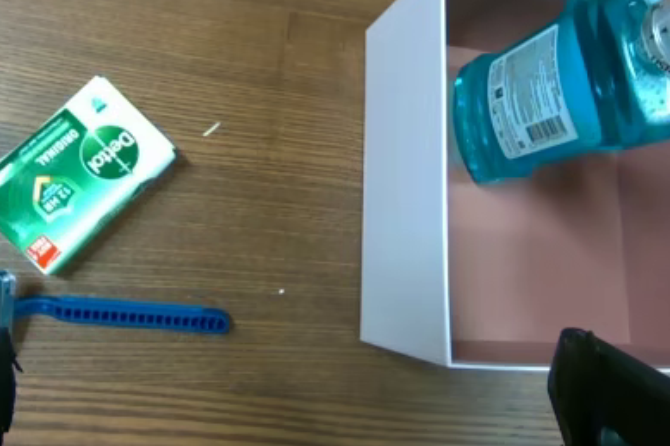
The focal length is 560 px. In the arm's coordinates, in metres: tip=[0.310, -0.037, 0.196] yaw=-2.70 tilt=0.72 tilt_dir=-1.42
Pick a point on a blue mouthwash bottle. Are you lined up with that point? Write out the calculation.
Blue mouthwash bottle: pixel (577, 93)
Where the gripper would land, going straight down: (184, 308)
Offset right in the image ≈ 0.165 m
Offset up in the image ≈ 0.098 m
Image right, in the arm's axes = (cos(yaw), sin(yaw)) = (cos(-2.70), sin(-2.70)) = (-0.904, -0.427)
Image up, in the arm's axes = (-sin(yaw), cos(yaw)) = (0.427, -0.904)
Move = offset right · image right + offset up · image up = 0.165 · (-0.904, -0.427) + 0.098 · (0.427, -0.904) = (-0.107, -0.159) m
Goal = tip + move = (0.310, -0.037) + (-0.107, -0.159) = (0.203, -0.196) m
Length of the move = √((-0.107)² + (-0.159)²) = 0.192 m
Lined up (within 0.02 m)? 0.192 ≥ 0.02, so no
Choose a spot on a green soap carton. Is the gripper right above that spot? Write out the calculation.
Green soap carton: pixel (64, 183)
Where the gripper would land, going straight down: (184, 308)
Offset right in the image ≈ -0.061 m
Offset up in the image ≈ 0.058 m
Image right, in the arm's axes = (cos(yaw), sin(yaw)) = (cos(-2.70), sin(-2.70)) = (-0.904, -0.427)
Image up, in the arm's axes = (-sin(yaw), cos(yaw)) = (0.427, -0.904)
Move = offset right · image right + offset up · image up = -0.061 · (-0.904, -0.427) + 0.058 · (0.427, -0.904) = (0.080, -0.026) m
Goal = tip + move = (0.310, -0.037) + (0.080, -0.026) = (0.390, -0.063) m
Length of the move = √(0.080² + (-0.026)²) = 0.084 m
Lined up (within 0.02 m)? 0.084 ≥ 0.02, so no
